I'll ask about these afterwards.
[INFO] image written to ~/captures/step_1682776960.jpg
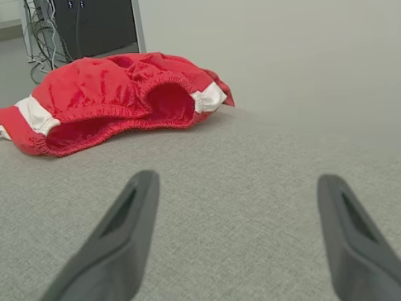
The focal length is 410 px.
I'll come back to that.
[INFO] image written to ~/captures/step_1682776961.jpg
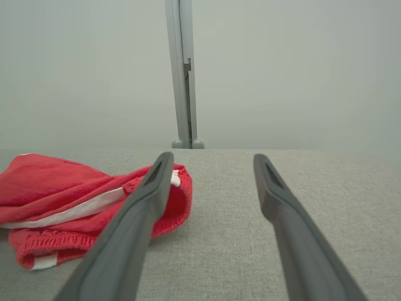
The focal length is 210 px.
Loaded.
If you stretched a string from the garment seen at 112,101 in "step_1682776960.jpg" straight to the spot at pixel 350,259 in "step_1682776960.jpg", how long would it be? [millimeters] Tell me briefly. 408 millimetres
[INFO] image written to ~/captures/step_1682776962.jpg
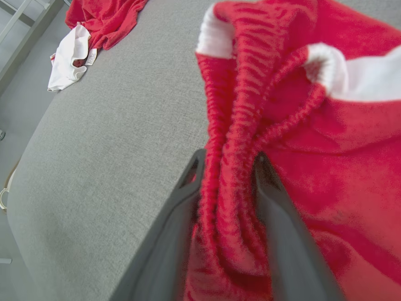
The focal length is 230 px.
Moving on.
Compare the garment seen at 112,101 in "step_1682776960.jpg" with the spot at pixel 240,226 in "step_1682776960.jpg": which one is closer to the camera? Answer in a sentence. The closer one is the spot at pixel 240,226 in "step_1682776960.jpg".
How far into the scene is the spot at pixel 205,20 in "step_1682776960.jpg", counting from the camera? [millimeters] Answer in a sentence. It's about 913 millimetres away.
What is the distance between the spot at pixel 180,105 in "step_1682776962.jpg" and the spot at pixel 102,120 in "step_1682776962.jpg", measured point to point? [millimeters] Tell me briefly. Approximately 133 millimetres.
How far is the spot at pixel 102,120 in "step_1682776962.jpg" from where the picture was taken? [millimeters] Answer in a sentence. The depth is 308 millimetres.
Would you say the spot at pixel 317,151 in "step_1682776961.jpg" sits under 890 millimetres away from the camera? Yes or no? Yes
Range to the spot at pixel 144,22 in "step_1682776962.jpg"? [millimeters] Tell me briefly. Looks like 369 millimetres.
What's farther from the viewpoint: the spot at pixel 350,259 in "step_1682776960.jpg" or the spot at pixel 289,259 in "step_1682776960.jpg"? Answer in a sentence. The spot at pixel 289,259 in "step_1682776960.jpg" is farther.
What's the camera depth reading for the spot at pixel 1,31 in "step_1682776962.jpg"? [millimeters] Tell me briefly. Looks like 2614 millimetres.
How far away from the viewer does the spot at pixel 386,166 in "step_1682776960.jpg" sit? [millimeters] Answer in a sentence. Its depth is about 358 millimetres.
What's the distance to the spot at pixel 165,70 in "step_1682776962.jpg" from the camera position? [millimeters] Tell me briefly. Around 268 millimetres.
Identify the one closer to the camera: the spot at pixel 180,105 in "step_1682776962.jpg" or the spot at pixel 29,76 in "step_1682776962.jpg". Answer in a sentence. The spot at pixel 180,105 in "step_1682776962.jpg" is closest.
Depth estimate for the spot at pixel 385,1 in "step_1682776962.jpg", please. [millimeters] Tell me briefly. Depth: 149 millimetres.
